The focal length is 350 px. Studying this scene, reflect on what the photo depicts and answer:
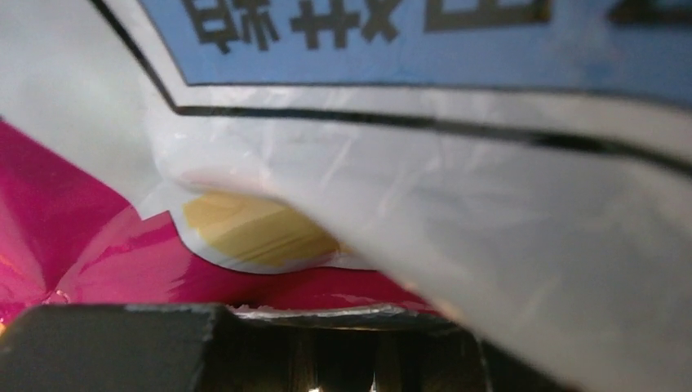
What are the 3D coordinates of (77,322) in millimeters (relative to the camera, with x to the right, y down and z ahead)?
(-26, 12, 33)

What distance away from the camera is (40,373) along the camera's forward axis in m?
0.030

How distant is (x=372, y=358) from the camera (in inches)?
4.24

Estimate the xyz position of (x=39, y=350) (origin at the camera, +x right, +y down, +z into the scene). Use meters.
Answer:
(-0.028, 0.014, 0.031)

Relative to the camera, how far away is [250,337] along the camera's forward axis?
0.139 ft

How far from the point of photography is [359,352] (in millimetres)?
108

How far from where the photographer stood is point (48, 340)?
32 mm

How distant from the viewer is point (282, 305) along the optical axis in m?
0.080

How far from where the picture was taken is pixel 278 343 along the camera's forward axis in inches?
1.95

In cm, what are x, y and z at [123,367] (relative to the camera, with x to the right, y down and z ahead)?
(-2.0, 1.5, 3.0)

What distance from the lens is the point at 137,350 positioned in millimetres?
31

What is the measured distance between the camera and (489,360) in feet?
0.121
